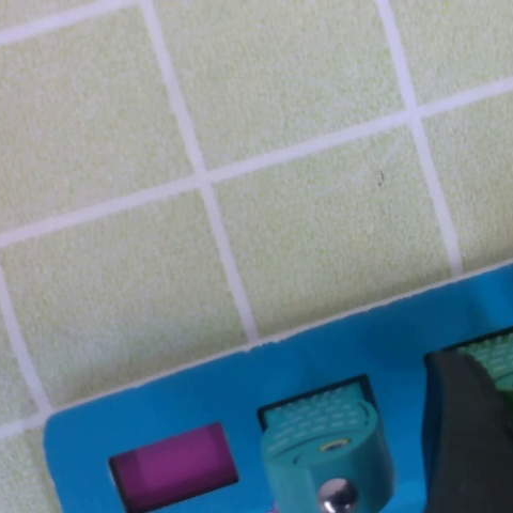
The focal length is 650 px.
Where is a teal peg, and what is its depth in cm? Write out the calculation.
Pixel: (324, 459)
Edge pixels: (266, 470), (384, 439)
Span in pixels = sqrt((384 - 266)^2 + (470 - 439)^2) = 122 px
Physical span ≈ 2.1 cm
Distance from the camera = focal length * physical span / span in pixels = 650 * 2.1 / 122 = 11.2 cm
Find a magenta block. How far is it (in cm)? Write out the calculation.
Pixel: (173, 465)
Edge pixels: (118, 488), (230, 451)
Span in pixels = sqrt((230 - 118)^2 + (488 - 451)^2) = 118 px
Physical span ≈ 2.5 cm
Distance from the camera = focal length * physical span / span in pixels = 650 * 2.5 / 118 = 13.8 cm
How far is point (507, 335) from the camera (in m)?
0.139
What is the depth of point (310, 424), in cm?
12.3
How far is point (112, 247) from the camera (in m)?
0.140
